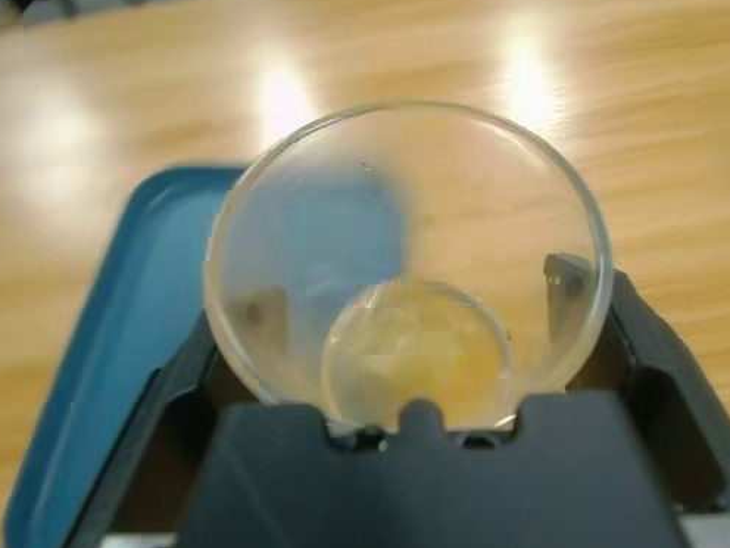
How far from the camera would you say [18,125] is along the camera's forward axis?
0.355 meters

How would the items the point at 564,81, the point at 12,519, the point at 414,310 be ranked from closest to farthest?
the point at 414,310
the point at 12,519
the point at 564,81

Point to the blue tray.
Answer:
[119, 358]

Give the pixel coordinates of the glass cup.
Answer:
[409, 257]

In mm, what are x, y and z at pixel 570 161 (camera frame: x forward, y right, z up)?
(265, 126, 69)

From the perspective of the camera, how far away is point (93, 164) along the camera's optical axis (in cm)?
32.1

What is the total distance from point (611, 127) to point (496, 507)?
0.970 feet

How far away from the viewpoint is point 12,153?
1.113 feet

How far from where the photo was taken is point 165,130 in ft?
1.076

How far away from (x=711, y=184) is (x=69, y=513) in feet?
1.240

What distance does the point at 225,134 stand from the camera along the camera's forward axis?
1.041 feet

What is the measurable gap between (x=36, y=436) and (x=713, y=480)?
27.4 cm

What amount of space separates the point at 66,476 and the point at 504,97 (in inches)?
13.05

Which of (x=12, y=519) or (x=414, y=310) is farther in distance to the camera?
(x=12, y=519)

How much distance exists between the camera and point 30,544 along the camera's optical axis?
0.666ft

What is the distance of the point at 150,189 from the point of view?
0.951ft

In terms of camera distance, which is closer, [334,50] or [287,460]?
[287,460]

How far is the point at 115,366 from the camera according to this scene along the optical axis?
0.241 metres

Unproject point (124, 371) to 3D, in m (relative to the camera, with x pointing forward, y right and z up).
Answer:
(0.239, -0.125, -0.052)
